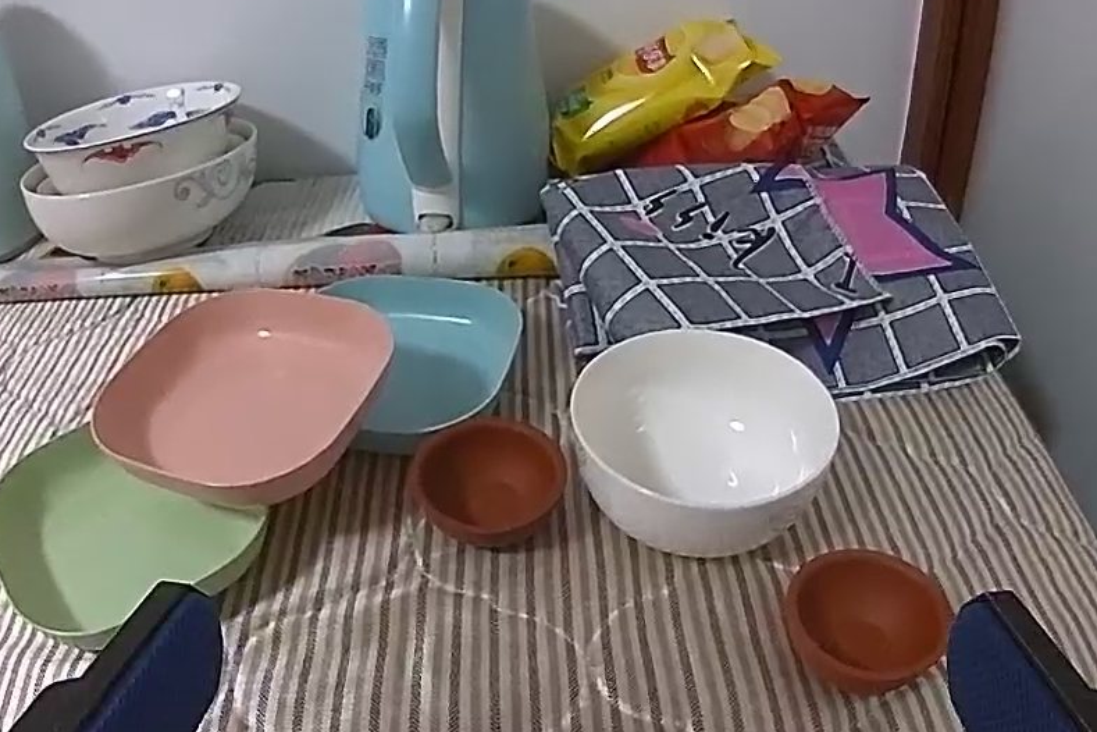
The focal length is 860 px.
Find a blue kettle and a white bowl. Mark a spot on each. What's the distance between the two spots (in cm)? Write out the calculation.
Blue kettle: pixel (480, 24), depth ≈ 53.6 cm
White bowl: pixel (704, 432), depth ≈ 42.2 cm
Gap across the image ≈ 28.6 cm
Depth gap = 53.6 − 42.2 = 11.4 cm
Total distance = √(gap across the image² + depth gap²) = √(28.6² + 11.4²) = 30.8 cm
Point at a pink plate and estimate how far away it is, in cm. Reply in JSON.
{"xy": [248, 394], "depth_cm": 42.0}
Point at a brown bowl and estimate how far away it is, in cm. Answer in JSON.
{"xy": [865, 619], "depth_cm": 34.1}
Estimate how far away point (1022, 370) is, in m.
0.664
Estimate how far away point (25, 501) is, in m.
0.371
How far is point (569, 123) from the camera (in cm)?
62.5
